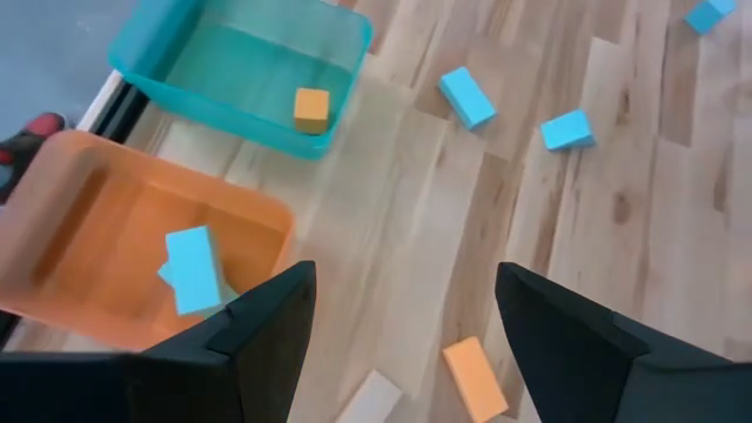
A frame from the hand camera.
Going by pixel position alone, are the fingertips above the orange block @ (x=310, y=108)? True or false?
False

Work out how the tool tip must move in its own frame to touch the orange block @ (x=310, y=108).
71 millimetres left, 29 millimetres up, 252 millimetres forward

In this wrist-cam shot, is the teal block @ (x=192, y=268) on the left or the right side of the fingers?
Left

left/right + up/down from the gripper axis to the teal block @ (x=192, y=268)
146 millimetres left, 75 millimetres down

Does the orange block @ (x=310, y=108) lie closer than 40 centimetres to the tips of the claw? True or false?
True

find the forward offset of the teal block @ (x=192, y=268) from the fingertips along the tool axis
149 millimetres

